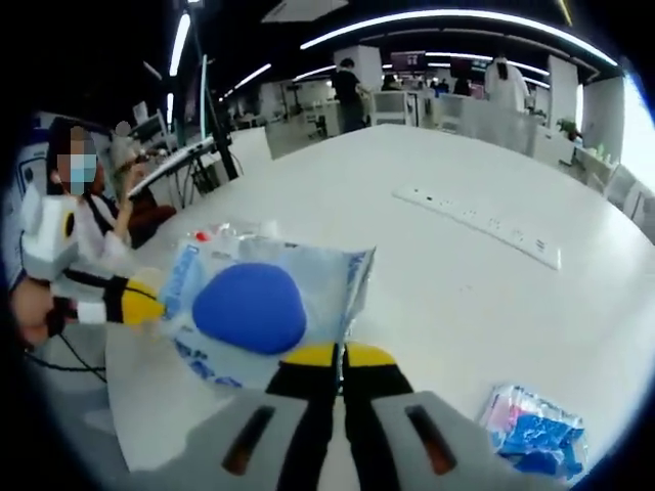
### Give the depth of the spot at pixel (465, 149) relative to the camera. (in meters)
0.512 meters

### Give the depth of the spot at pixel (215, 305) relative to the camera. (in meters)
0.157 meters

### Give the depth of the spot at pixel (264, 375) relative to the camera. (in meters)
0.117 meters

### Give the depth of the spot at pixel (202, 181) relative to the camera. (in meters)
1.559 meters

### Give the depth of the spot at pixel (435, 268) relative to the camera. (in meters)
0.217 meters

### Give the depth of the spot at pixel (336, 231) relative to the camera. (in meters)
0.291 meters

